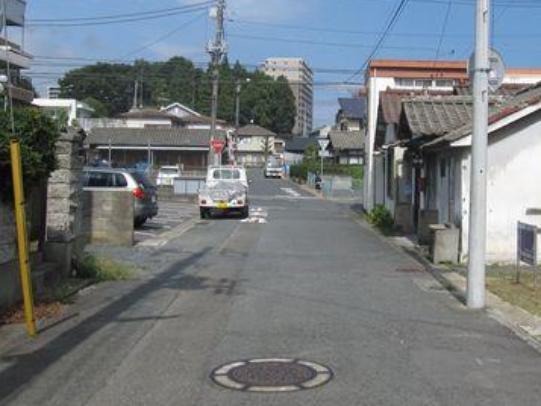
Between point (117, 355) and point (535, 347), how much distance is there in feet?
14.5

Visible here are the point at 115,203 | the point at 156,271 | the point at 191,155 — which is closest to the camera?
the point at 156,271

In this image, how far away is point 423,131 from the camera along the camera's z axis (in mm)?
21127

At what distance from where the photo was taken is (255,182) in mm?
76497

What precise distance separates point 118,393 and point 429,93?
25.8 meters

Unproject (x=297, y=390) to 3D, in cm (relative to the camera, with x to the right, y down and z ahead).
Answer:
(23, 152, 653)

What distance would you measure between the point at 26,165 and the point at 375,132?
2503 cm

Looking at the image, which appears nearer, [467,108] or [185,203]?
[467,108]

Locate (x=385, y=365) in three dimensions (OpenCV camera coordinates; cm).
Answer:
(108, 152, 744)

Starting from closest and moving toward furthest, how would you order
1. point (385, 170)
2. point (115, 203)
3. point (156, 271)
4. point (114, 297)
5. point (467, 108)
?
point (114, 297) < point (156, 271) < point (115, 203) < point (467, 108) < point (385, 170)

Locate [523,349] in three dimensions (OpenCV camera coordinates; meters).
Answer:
(2.71, 1.57, 8.38)

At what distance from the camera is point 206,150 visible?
7188 centimetres

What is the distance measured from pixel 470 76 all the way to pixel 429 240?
9.29 m

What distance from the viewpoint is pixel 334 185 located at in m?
57.3

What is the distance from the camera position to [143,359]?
7.67 metres

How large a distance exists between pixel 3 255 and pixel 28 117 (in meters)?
1.85

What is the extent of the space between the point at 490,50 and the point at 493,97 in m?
12.5

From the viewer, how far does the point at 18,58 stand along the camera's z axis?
47.4 ft

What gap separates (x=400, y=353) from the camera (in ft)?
26.2

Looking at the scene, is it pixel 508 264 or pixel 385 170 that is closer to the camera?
pixel 508 264

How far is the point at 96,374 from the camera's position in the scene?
23.3 ft

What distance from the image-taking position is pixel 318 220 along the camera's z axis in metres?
30.9

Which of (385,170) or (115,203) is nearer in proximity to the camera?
(115,203)
